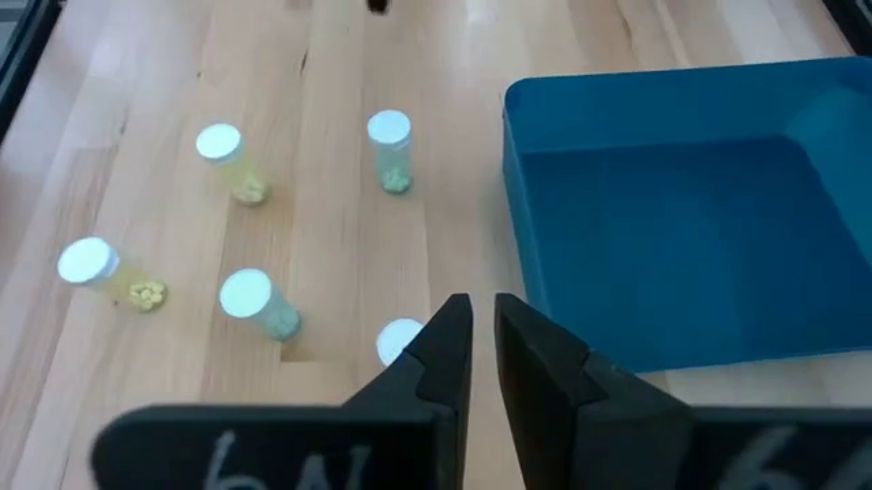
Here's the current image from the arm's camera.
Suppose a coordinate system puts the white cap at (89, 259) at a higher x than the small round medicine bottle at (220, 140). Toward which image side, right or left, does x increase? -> left
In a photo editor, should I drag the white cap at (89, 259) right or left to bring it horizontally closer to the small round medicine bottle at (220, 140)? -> right
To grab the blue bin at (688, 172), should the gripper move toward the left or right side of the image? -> right
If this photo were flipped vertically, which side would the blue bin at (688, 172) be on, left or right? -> right
